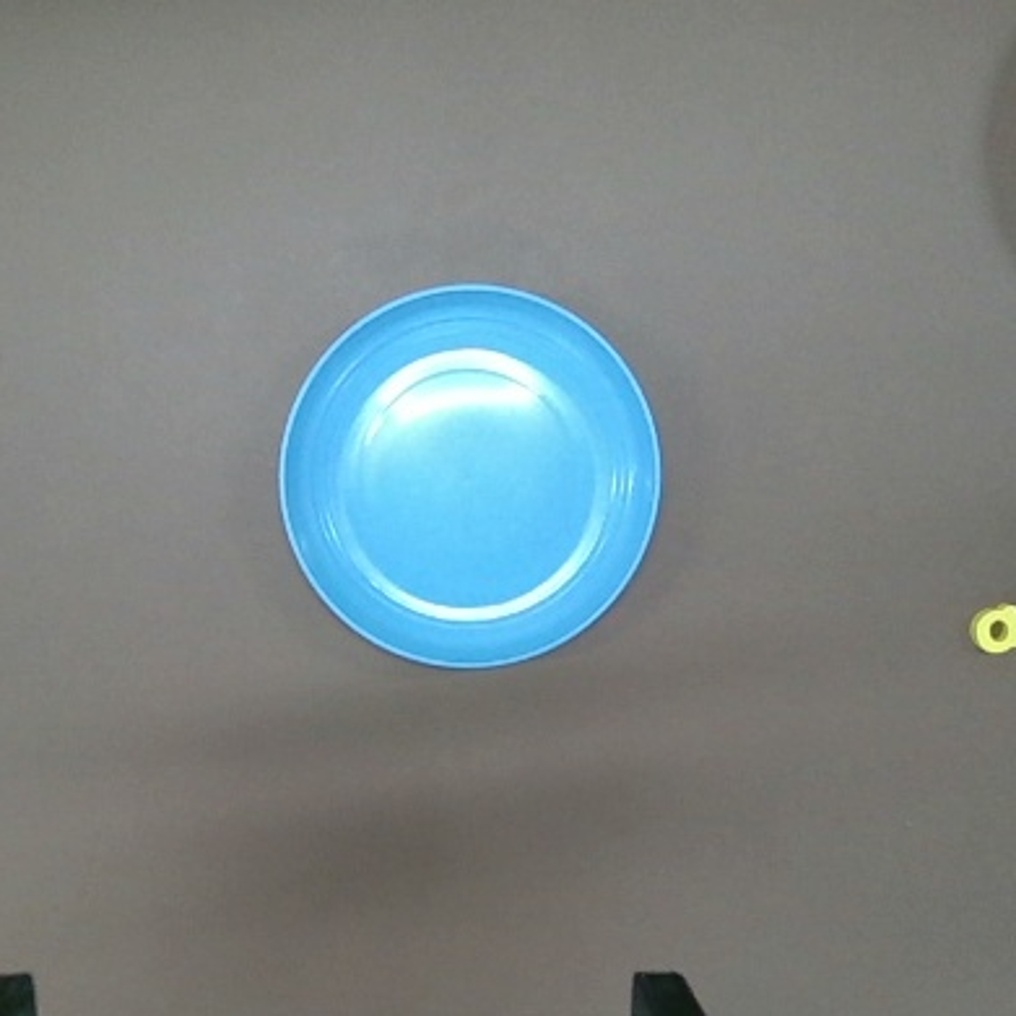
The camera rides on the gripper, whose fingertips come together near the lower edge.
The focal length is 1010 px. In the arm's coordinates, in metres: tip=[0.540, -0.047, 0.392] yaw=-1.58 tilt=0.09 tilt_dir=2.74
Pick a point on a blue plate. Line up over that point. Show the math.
Blue plate: at (471, 445)
Where the gripper would land: (406, 607)
Gap right in the image ≈ 0.036 m
Gap up in the image ≈ 0.086 m
Image right, in the arm's axes = (cos(yaw), sin(yaw)) = (cos(-1.58), sin(-1.58)) = (-0.009, -1.000)
Image up, in the arm's axes = (-sin(yaw), cos(yaw)) = (1.000, -0.009)
Move = gap right × image right + gap up × image up = 0.036 × (-0.009, -1.000) + 0.086 × (1.000, -0.009) = (0.086, -0.037) m
New position = tip + move = (0.540, -0.047) + (0.086, -0.037) = (0.626, -0.084) m
Length of the move = √(0.086² + (-0.037)²) = 0.094 m
Already lined up (within 0.02 m)? 0.094 ≥ 0.02, so no
